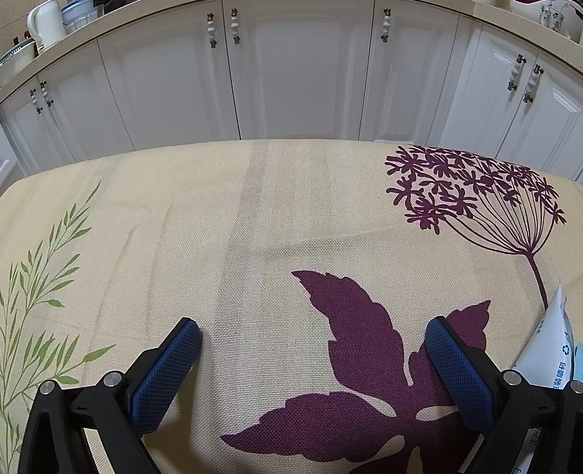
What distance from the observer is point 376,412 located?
0.291 feet

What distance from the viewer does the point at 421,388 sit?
0.09m

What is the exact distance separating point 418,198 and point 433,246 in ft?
0.12

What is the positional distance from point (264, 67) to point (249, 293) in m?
0.84

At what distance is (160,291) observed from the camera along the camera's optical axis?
0.13 metres

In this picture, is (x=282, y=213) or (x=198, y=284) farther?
(x=282, y=213)

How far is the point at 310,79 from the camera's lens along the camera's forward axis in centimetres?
79.3

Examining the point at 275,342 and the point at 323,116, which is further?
the point at 323,116

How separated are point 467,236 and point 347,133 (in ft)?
3.05

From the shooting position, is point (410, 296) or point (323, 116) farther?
point (323, 116)

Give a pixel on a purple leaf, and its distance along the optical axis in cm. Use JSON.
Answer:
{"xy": [357, 357], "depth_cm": 10.4}

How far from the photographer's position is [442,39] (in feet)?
2.06

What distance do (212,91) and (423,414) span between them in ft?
3.15

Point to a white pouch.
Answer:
(553, 339)

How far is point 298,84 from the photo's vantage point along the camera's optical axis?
2.639 ft

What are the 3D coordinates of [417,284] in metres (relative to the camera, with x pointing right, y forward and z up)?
(0.061, 0.122, -0.023)

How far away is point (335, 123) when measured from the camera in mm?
940

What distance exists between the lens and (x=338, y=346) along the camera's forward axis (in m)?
0.11

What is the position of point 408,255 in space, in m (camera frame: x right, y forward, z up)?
(0.060, 0.132, -0.009)
